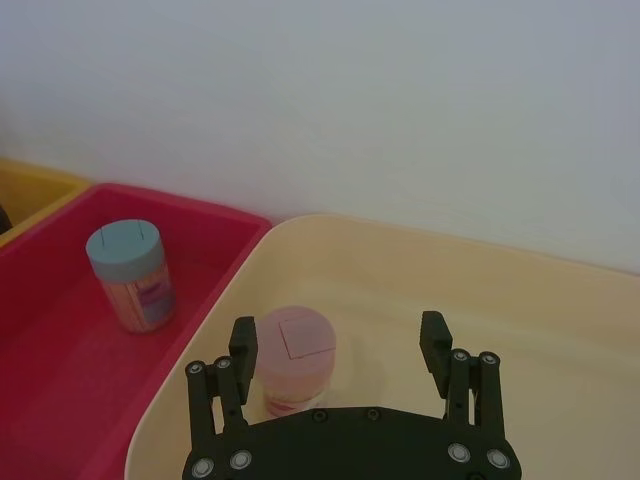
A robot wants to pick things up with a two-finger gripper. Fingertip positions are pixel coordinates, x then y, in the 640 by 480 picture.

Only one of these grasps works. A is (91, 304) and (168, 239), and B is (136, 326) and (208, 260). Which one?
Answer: A

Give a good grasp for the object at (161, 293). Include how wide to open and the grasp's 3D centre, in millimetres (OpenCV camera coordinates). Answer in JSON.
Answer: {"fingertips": [[84, 288], [180, 254]], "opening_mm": 71, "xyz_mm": [-143, 24, 298]}

